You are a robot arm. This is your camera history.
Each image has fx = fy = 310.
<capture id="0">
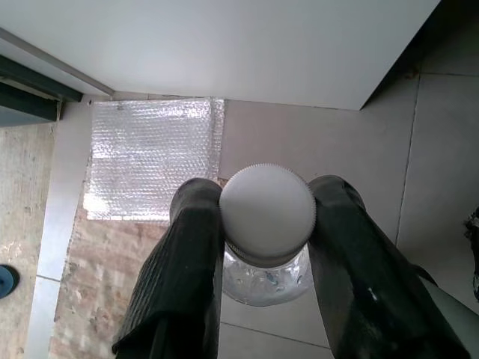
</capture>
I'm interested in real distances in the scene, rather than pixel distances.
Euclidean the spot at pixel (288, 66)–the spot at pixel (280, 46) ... 0.070m.
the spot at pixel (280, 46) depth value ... 0.384m.
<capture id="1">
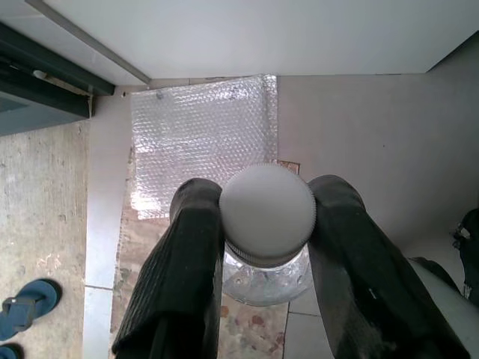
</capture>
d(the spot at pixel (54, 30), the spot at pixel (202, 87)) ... 0.287m.
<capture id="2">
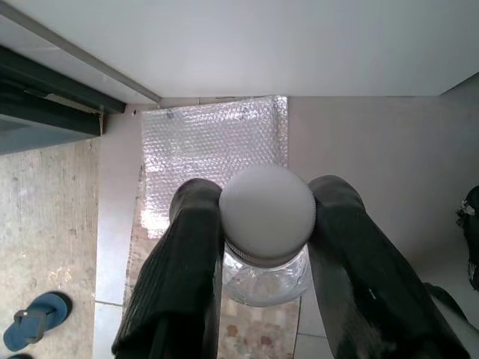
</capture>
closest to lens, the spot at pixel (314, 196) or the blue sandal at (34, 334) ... The spot at pixel (314, 196).
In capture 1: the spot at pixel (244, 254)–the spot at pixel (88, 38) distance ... 0.519m.
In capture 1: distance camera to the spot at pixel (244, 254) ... 0.080m.
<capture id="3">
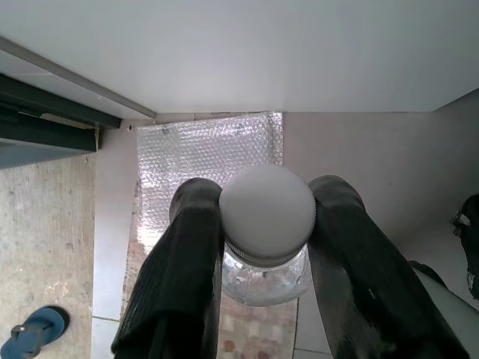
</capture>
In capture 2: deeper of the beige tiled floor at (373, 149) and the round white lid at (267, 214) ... The beige tiled floor.
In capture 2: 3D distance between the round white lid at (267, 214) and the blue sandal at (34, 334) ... 1.004m.
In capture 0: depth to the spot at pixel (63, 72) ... 0.597m.
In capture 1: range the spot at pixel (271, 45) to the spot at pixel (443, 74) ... 0.352m.
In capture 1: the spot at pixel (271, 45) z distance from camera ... 0.485m.
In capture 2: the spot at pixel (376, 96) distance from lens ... 0.600m.
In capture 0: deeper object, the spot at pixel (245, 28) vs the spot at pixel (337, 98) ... The spot at pixel (337, 98).
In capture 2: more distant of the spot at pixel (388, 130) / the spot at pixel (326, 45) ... The spot at pixel (388, 130).
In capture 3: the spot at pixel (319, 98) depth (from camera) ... 0.518m.
